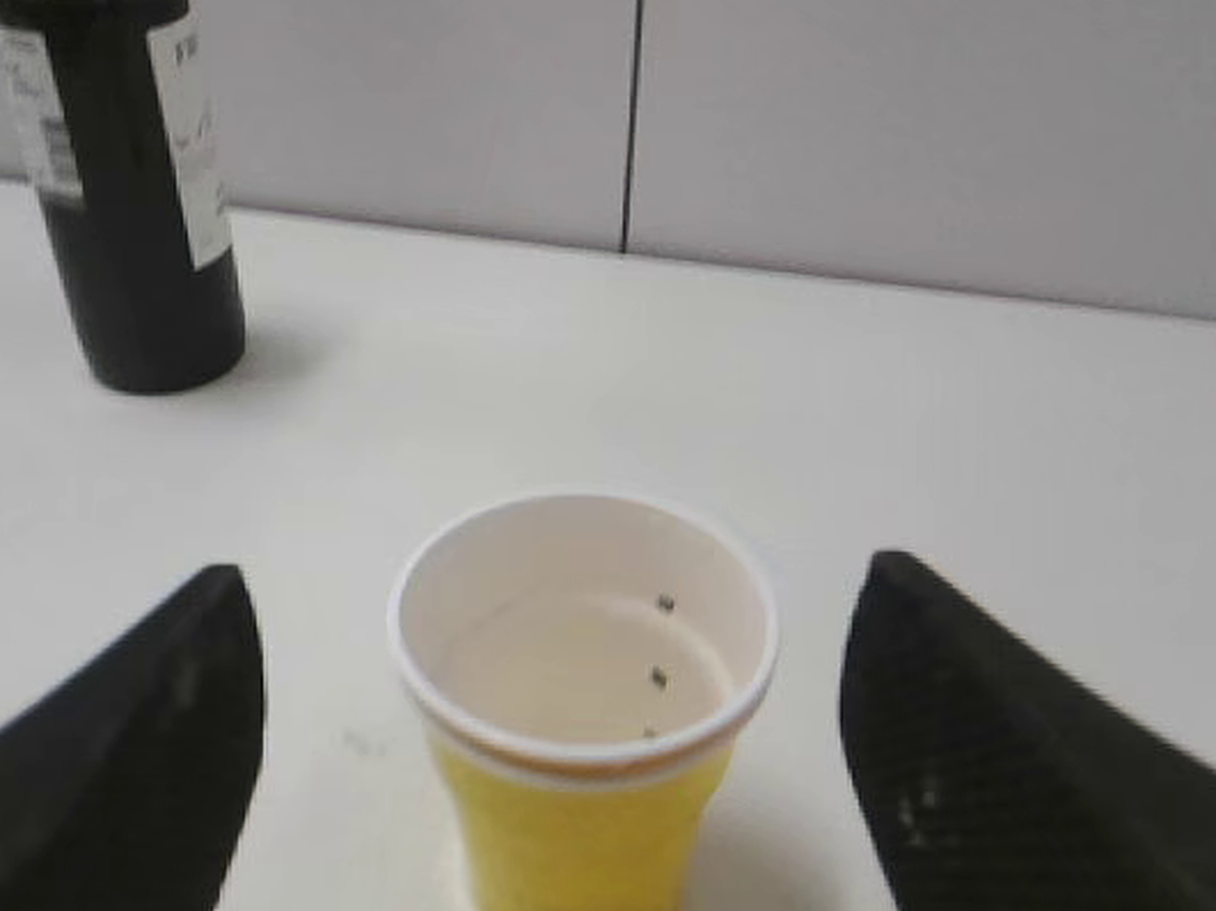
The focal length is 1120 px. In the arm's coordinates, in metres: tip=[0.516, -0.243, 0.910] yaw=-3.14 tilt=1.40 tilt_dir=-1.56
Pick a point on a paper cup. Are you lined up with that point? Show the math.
Paper cup: pixel (585, 715)
Where the gripper would land if lowered vertically: below the picture
Offset right in the picture ≈ 0.003 m
Offset up in the picture ≈ 0.072 m
Picture right, in the arm's axes = (cos(yaw), sin(yaw)) = (cos(-3.14), sin(-3.14)) = (-1.000, -0.002)
Picture up, in the arm's axes = (-sin(yaw), cos(yaw)) = (0.002, -1.000)
Move = offset right × picture right + offset up × picture up = 0.003 × (-1.000, -0.002) + 0.072 × (0.002, -1.000) = (-0.003, -0.072) m
Target = tip + move = (0.516, -0.243) + (-0.003, -0.072) = (0.513, -0.315) m
Distance to move = √((-0.003)² + (-0.072)²) = 0.072 m
Lined up (within 0.02 m)? 0.072 ≥ 0.02, so no
